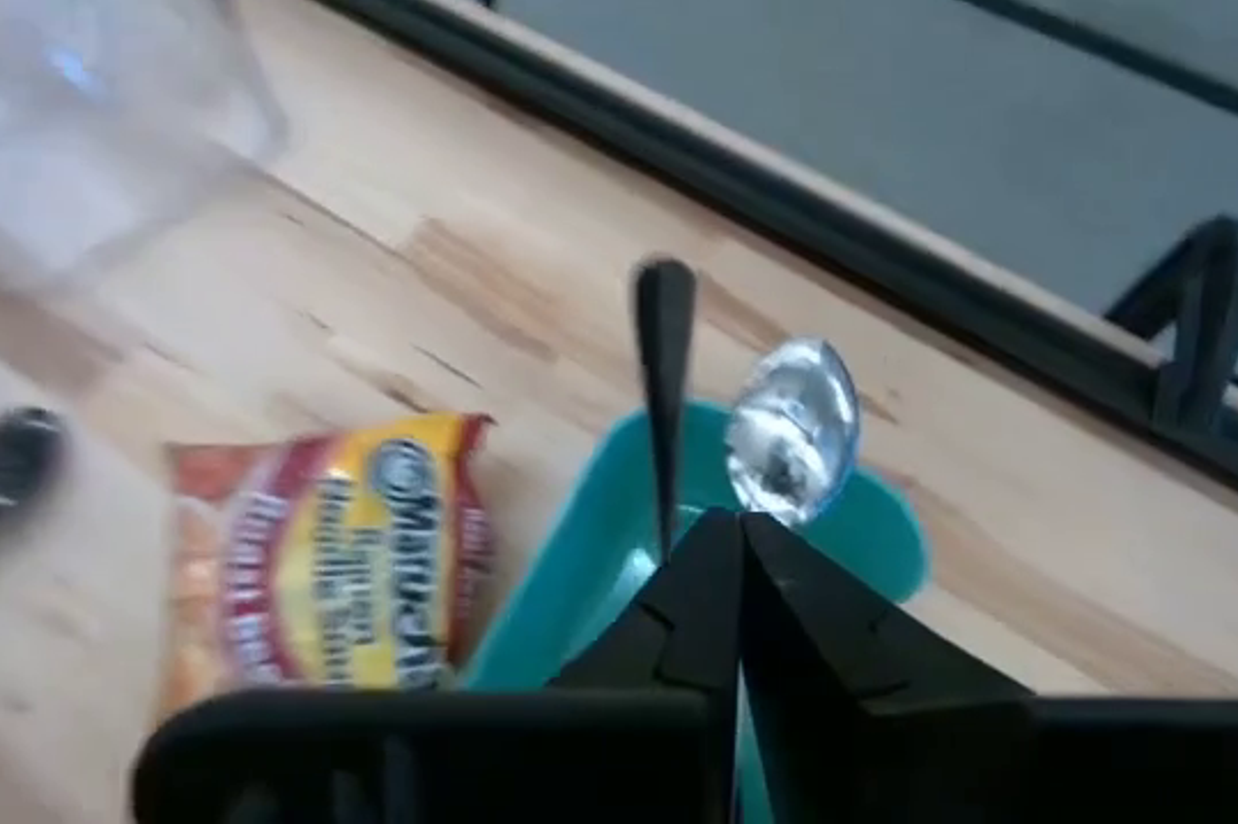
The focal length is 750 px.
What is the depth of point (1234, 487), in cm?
28.9
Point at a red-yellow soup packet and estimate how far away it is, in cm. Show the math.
Position in the image: (331, 524)
Edge pixels: (175, 577), (488, 544)
Apparent span = √((488 - 175)² + (577 - 544)²) = 315 px
Physical span ≈ 9.5 cm
Depth = focal length · physical span / apparent span = 750 · 9.5 / 315 = 22.6 cm
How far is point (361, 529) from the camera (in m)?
0.227
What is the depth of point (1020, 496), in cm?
28.9
